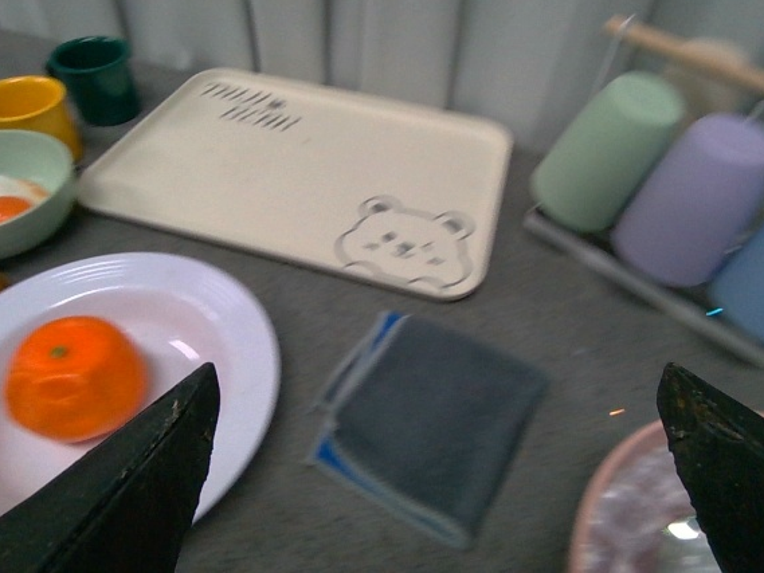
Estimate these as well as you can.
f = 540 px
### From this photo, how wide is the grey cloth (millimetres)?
131 mm

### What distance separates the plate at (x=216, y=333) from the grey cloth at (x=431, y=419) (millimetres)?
163 mm

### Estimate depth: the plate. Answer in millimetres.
383 mm

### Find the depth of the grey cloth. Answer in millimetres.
346 mm

